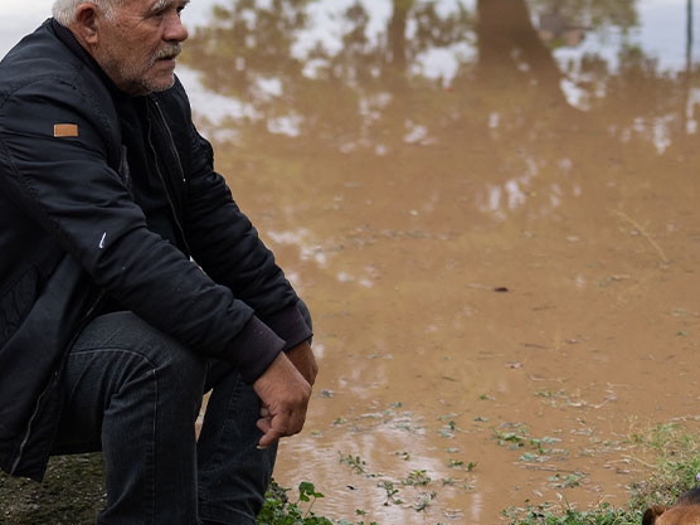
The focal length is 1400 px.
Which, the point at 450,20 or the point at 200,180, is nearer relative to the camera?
the point at 200,180

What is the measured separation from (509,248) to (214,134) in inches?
119

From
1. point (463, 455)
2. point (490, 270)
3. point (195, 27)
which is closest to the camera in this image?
point (463, 455)

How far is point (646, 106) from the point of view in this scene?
9.81 metres

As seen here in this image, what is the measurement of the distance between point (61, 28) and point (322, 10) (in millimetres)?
11886

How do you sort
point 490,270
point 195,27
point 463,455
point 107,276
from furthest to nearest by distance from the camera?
point 195,27, point 490,270, point 463,455, point 107,276

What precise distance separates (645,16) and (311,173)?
289 inches

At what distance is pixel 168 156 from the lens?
3596 millimetres

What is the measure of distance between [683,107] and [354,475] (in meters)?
6.12

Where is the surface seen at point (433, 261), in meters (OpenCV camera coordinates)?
(0.39, -0.01, 6.51)

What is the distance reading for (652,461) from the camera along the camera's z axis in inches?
170

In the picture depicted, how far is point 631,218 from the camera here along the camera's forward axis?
7.05m

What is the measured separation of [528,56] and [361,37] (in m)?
1.85

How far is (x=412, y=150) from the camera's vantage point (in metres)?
8.60

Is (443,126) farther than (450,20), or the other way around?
(450,20)

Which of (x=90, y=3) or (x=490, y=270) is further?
(x=490, y=270)

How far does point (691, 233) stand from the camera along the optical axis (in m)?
6.81

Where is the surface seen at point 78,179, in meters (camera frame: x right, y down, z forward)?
(-0.60, -0.18, 3.15)

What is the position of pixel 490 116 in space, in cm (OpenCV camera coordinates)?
(97, -101, 955)

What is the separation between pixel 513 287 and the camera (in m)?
6.11

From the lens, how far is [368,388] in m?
5.10

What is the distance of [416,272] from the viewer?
6347 millimetres

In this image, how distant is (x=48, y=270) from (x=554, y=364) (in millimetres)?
2460
